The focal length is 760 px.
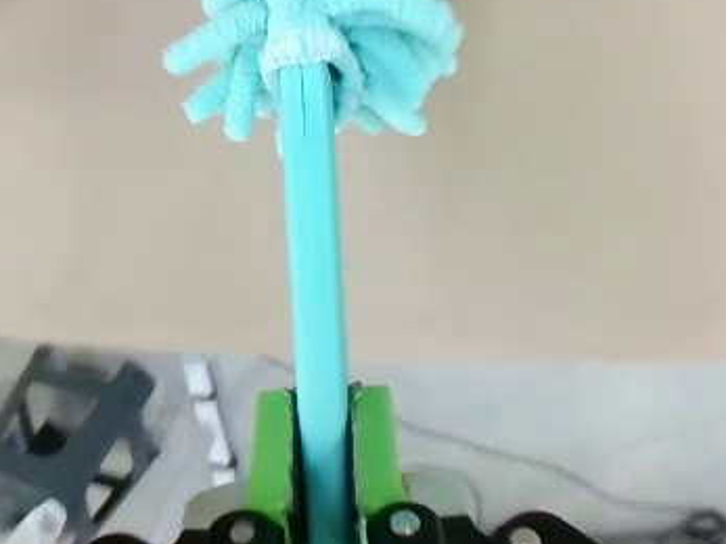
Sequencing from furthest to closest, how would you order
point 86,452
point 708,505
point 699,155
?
1. point 708,505
2. point 86,452
3. point 699,155

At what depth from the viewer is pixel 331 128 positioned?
0.131 meters

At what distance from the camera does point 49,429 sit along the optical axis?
1.901m

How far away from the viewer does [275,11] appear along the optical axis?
0.127 meters

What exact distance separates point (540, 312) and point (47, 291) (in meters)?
0.364

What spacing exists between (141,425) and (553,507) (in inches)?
40.44

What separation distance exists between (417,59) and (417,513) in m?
0.082

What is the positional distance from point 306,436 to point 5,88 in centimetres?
43.2

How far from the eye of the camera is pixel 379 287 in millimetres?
501

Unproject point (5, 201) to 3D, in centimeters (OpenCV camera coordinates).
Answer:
(-26.1, -4.9, 51.3)

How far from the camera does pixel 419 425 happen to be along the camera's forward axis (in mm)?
1719

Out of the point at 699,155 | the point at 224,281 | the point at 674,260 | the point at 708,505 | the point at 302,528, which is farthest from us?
the point at 708,505

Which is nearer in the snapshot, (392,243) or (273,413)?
(273,413)

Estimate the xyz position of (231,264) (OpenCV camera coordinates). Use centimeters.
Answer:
(-8.9, -0.5, 50.9)

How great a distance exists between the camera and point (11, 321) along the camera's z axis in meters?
0.573

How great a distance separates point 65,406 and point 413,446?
34.50 inches

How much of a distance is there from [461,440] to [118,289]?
1303 millimetres

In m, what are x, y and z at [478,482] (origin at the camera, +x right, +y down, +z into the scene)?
(0.282, 0.504, 1.771)

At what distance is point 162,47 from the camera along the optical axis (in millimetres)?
434

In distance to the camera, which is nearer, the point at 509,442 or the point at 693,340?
the point at 693,340

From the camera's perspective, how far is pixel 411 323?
511 mm

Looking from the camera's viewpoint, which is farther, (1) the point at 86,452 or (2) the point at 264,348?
(1) the point at 86,452

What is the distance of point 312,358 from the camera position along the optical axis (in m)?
0.133
